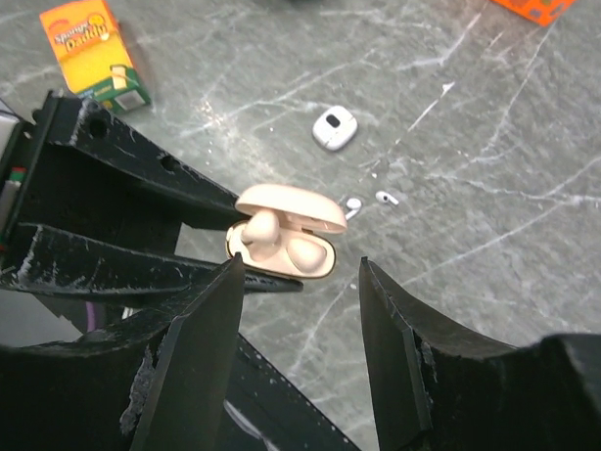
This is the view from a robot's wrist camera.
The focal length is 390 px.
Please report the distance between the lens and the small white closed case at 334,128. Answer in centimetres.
46.7 centimetres

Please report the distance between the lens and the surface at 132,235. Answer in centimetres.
19.0 centimetres

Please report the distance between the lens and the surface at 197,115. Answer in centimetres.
48.0 centimetres

